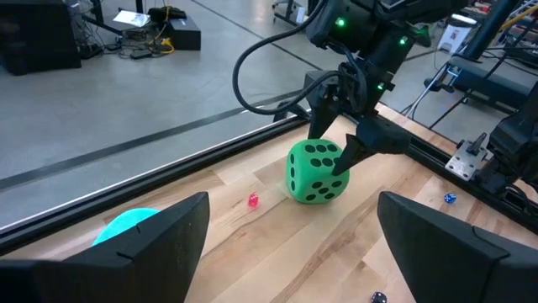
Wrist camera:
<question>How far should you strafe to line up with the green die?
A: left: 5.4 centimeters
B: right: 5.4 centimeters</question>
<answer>B</answer>
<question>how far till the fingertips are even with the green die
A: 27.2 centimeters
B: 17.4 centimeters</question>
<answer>A</answer>
